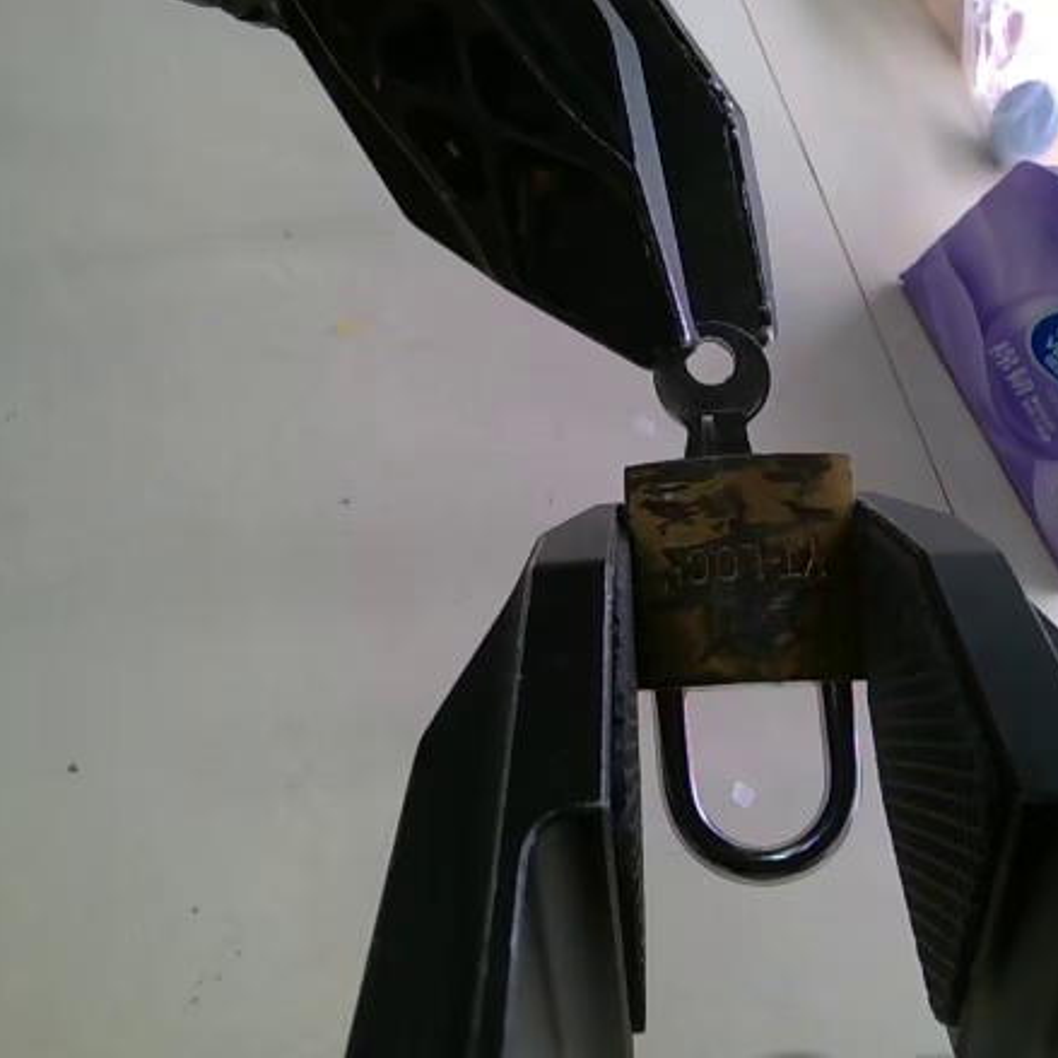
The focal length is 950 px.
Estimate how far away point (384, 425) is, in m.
0.213
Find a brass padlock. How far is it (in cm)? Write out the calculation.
Position in the image: (745, 565)
Endpoints: (738, 457), (750, 681)
Span in pixels = √((750 − 738)² + (681 − 457)²) = 224 px
True span ≈ 2.2 cm
Depth = focal length × true span ÷ span in pixels = 950 × 2.2 ÷ 224 = 9.3 cm
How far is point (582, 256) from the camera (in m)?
0.098
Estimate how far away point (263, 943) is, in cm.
16.2
